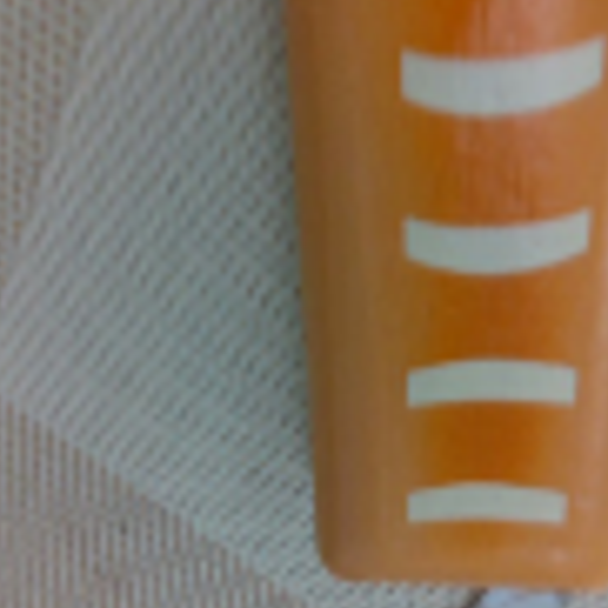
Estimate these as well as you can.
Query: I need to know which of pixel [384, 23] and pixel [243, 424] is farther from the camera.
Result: pixel [243, 424]
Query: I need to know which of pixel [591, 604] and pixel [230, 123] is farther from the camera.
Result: pixel [591, 604]
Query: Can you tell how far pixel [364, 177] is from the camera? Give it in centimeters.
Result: 10.2 centimetres
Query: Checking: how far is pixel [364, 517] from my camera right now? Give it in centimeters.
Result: 12.2 centimetres
